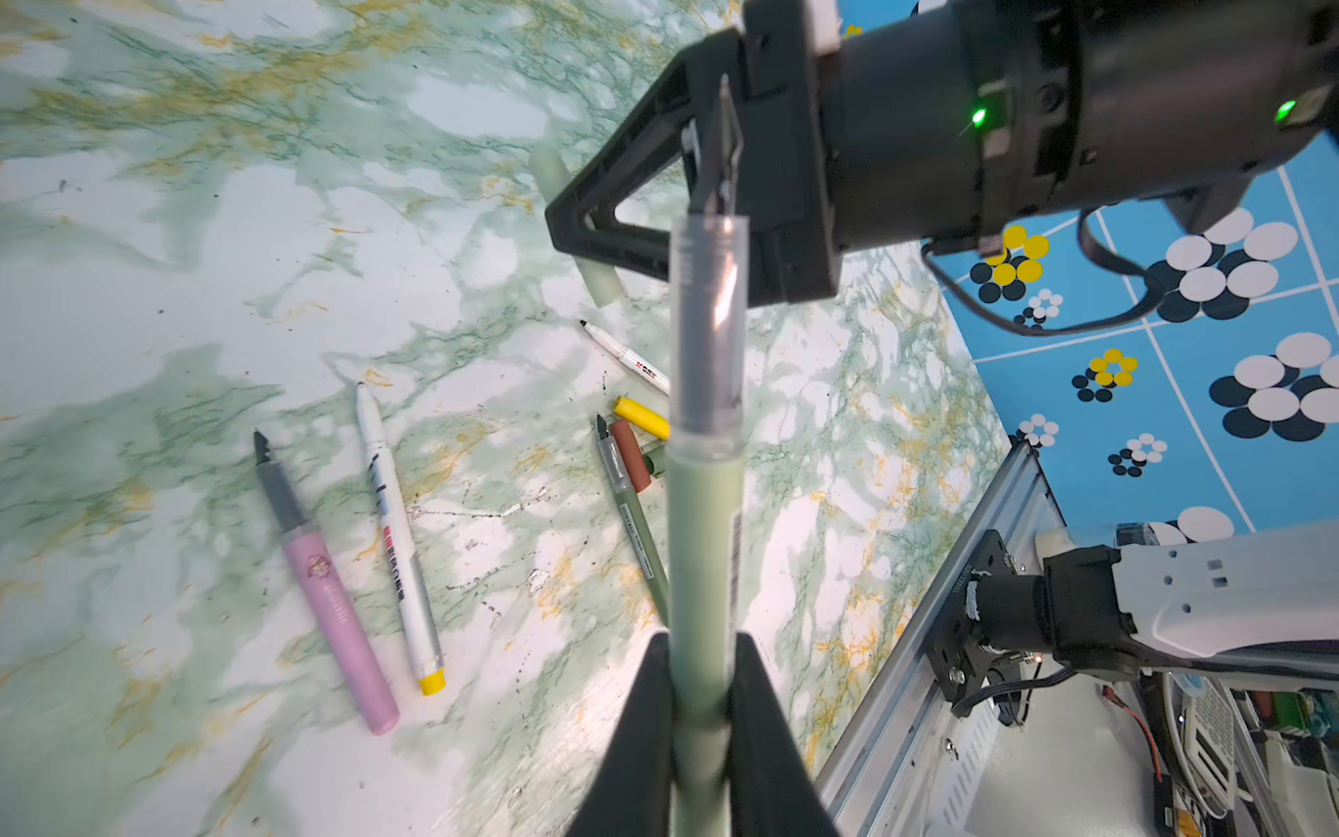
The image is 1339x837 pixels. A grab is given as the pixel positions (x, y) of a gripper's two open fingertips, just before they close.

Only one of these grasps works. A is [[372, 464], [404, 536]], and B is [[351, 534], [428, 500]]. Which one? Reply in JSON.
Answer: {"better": "B", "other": "too_narrow"}

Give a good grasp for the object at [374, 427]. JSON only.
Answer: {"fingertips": [[361, 547], [431, 525]]}

